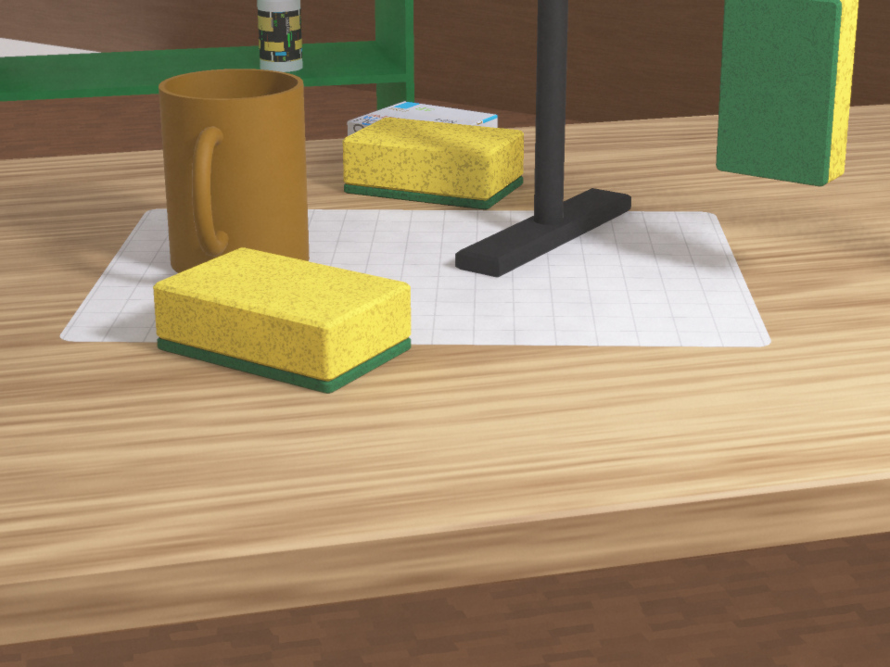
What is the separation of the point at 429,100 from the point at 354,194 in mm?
3793

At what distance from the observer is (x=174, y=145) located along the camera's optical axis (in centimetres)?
90.0

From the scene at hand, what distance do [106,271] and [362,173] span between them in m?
0.212

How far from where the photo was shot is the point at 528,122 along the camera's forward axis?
4.563m

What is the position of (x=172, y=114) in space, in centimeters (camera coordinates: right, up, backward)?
(-15.1, 12.2, -89.3)

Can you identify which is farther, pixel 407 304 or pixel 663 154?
pixel 663 154

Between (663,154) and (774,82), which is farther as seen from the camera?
(663,154)

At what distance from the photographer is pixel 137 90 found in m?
2.283

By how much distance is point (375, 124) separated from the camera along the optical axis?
43.60 inches

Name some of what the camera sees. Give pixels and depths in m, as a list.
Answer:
- sponge [434, 162]: 1.051 m

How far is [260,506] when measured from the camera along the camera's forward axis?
2.161ft

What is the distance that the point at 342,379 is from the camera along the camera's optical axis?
77.1 cm

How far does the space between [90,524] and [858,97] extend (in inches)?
146.93

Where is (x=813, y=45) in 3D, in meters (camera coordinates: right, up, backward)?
(0.190, 0.148, -0.829)

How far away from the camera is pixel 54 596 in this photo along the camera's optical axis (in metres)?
0.611

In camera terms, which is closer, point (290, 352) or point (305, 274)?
point (290, 352)

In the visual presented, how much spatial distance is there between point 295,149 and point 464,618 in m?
1.258

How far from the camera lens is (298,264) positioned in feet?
2.738
